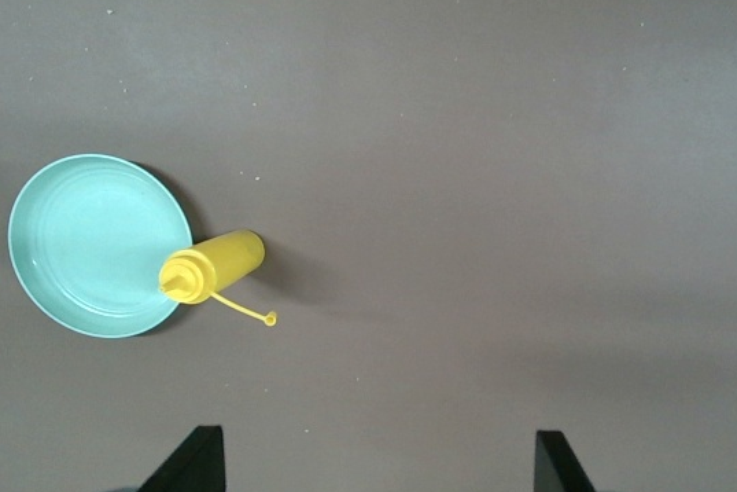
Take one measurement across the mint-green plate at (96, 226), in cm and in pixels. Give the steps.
Real span ≈ 19.7 cm
Edges: (76, 330), (118, 158)
Span in the image = √((118 − 76)² + (330 − 158)²) = 177 px
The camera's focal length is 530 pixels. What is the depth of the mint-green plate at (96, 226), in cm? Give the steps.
Distance = focal length × real span ÷ span in the image = 530 × 19.7 ÷ 177 = 59.0 cm
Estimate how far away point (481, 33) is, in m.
0.539
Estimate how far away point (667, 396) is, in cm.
59.7
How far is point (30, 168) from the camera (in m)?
0.575
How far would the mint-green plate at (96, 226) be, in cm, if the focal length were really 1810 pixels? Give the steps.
Distance = focal length × real span ÷ span in the image = 1810 × 19.7 ÷ 177 = 201.5 cm
